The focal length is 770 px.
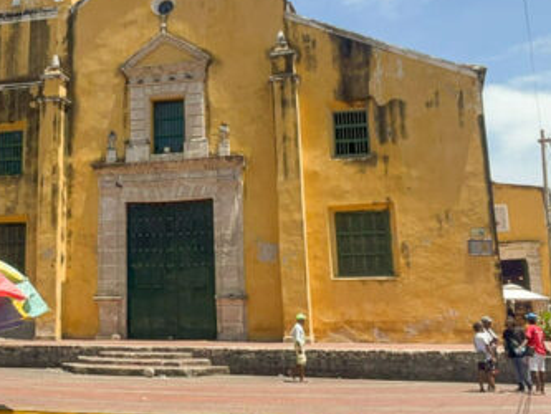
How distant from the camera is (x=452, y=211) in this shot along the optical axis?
778 inches

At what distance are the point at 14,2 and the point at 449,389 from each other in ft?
50.7

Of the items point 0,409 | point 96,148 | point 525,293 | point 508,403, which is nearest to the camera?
point 0,409

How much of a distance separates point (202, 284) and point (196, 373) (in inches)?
142

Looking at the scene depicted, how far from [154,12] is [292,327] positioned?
9283 mm

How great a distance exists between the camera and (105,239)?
20.2 metres

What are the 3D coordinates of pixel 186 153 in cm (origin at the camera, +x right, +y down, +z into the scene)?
(-242, -144, 2054)

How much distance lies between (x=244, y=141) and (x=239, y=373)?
613cm

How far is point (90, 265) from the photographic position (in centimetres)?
2031

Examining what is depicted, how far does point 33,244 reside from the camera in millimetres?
20184

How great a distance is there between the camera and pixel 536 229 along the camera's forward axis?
31.6 meters

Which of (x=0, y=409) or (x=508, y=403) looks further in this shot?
(x=508, y=403)

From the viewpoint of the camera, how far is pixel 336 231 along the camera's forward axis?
66.5 ft

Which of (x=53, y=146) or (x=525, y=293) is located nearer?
(x=53, y=146)

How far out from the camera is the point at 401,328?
19575mm

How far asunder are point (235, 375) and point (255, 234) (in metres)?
4.01

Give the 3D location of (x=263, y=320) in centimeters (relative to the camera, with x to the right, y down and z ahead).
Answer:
(-41, 275, 1975)

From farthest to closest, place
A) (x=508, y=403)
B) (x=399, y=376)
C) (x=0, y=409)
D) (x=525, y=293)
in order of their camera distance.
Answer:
(x=525, y=293), (x=399, y=376), (x=508, y=403), (x=0, y=409)

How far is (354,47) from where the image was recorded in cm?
2057

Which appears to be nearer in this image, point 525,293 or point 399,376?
point 399,376

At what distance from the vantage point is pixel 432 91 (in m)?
20.1

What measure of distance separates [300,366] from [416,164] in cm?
621

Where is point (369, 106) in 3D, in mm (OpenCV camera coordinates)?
(2247, -2586, 20424)
